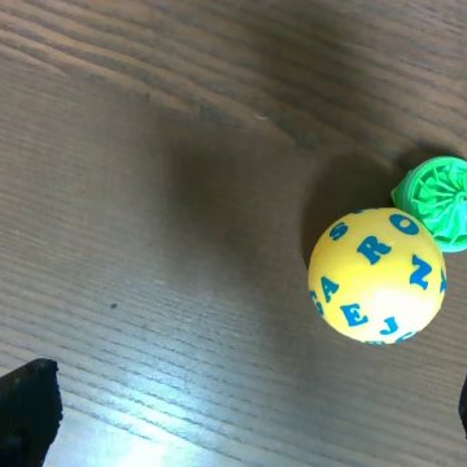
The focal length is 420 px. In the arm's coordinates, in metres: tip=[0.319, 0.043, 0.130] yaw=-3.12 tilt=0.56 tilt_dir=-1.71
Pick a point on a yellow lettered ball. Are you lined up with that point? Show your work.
Yellow lettered ball: pixel (378, 275)
Going straight down, the gripper lands at: (226, 319)
Error right in the picture: about 0.062 m
Error up in the picture: about 0.025 m
Picture right, in the arm's axes = (cos(yaw), sin(yaw)) = (cos(-3.12), sin(-3.12)) = (-1.000, -0.022)
Picture up, in the arm's axes = (-sin(yaw), cos(yaw)) = (0.022, -1.000)
Move = error right * picture right + error up * picture up = 0.062 * (-1.000, -0.022) + 0.025 * (0.022, -1.000) = (-0.061, -0.026) m
Goal = tip + move = (0.319, 0.043) + (-0.061, -0.026) = (0.258, 0.017) m
Length of the move = sqrt((-0.061)^2 + (-0.026)^2) = 0.066 m
Lined up (within 0.02 m)? 0.066 >= 0.02, so no
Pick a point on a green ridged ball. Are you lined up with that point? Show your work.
Green ridged ball: pixel (446, 201)
Going straight down, the gripper lands at: (226, 319)
Error right in the picture: about 0.112 m
Error up in the picture: about 0.064 m
Picture right, in the arm's axes = (cos(yaw), sin(yaw)) = (cos(-3.12), sin(-3.12)) = (-1.000, -0.022)
Picture up, in the arm's axes = (-sin(yaw), cos(yaw)) = (0.022, -1.000)
Move = error right * picture right + error up * picture up = 0.112 * (-1.000, -0.022) + 0.064 * (0.022, -1.000) = (-0.111, -0.066) m
Goal = tip + move = (0.319, 0.043) + (-0.111, -0.066) = (0.208, -0.023) m
Length of the move = sqrt((-0.111)^2 + (-0.066)^2) = 0.129 m
Lined up (within 0.02 m)? 0.129 >= 0.02, so no
